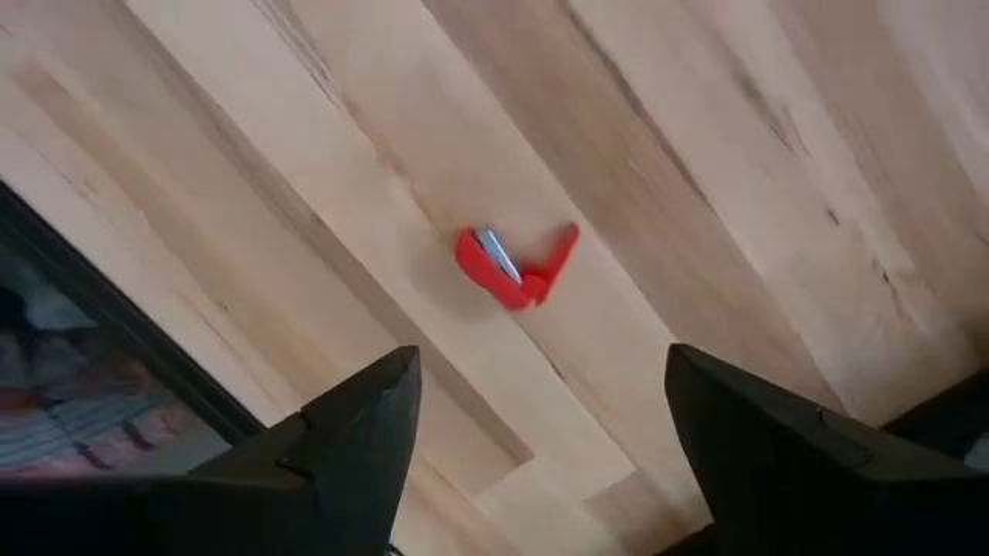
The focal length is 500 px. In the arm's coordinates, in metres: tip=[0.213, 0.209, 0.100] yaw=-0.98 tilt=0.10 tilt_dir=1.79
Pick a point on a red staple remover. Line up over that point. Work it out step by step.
Red staple remover: at (492, 271)
Going straight down, the gripper lands at: (552, 241)
Offset right in the image ≈ -0.023 m
Offset up in the image ≈ -0.010 m
Image right, in the arm's axes = (cos(yaw), sin(yaw)) = (cos(-0.98), sin(-0.98)) = (0.557, -0.830)
Image up, in the arm's axes = (-sin(yaw), cos(yaw)) = (0.830, 0.557)
Move = offset right × image right + offset up × image up = -0.023 × (0.557, -0.830) + (-0.010) × (0.830, 0.557) = (-0.021, 0.014) m
Target = tip + move = (0.213, 0.209) + (-0.021, 0.014) = (0.192, 0.223) m
Length of the move = √((-0.021)² + 0.014²) = 0.025 m
Already lined up (within 0.02 m)? 0.025 ≥ 0.02, so no
